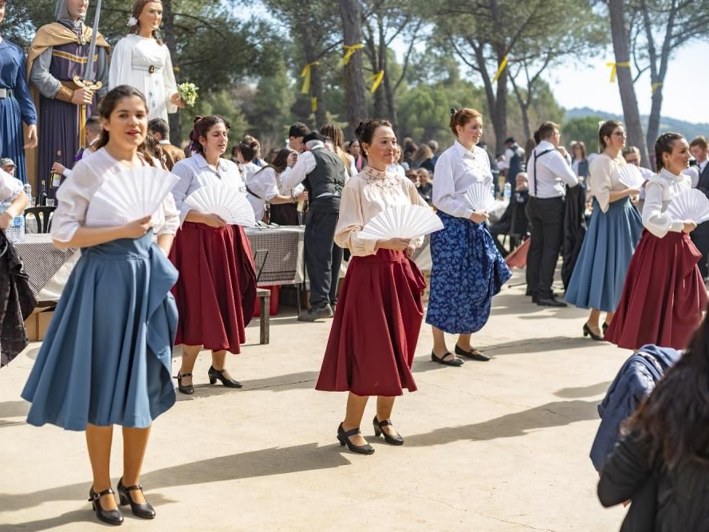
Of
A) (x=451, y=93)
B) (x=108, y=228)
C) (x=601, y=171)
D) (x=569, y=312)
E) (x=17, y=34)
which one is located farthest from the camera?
(x=451, y=93)

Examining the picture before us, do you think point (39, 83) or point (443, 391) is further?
point (39, 83)

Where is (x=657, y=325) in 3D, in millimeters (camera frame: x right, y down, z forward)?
(1830, 356, 5903)

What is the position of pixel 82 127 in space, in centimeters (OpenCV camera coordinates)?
(-240, -123, 861)

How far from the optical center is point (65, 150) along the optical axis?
8629mm

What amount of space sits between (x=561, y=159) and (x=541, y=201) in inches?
21.3

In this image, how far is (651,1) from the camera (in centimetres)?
3103

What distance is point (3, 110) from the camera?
25.1 feet

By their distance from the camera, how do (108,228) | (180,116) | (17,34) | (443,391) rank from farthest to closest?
1. (180,116)
2. (17,34)
3. (443,391)
4. (108,228)

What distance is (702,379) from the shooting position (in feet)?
7.11

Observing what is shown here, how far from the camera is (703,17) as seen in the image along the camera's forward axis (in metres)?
27.2

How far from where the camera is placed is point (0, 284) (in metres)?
5.17

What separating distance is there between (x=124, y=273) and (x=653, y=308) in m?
3.50

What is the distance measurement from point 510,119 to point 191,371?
156ft

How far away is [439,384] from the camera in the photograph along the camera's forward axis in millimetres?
6405

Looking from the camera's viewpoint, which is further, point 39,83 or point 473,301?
point 39,83

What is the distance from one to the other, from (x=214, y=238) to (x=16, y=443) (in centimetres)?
170

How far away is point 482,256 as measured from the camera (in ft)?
22.8

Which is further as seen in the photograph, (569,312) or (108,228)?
(569,312)

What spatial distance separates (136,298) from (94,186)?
460 mm

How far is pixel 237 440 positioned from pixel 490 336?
3614 mm

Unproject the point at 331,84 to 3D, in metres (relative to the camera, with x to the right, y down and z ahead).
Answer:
(-0.78, -6.07, 32.75)

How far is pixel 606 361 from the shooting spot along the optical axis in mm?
7243
